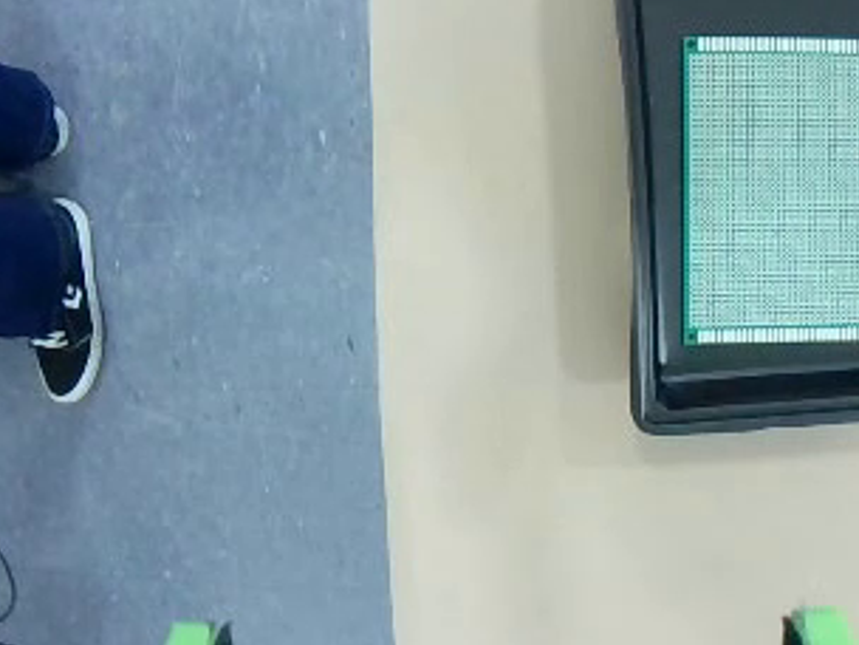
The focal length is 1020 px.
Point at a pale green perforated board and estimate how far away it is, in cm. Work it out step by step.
Pixel: (781, 111)
Endpoints: (785, 38), (785, 340)
Apparent size = 340 - 38 = 302 px
True size ≈ 11.9 cm
Depth = focal length * true size / apparent size = 1020 * 11.9 / 302 = 40.2 cm
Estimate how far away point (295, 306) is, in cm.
131.5
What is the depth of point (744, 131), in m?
0.379
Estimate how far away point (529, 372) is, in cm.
40.7
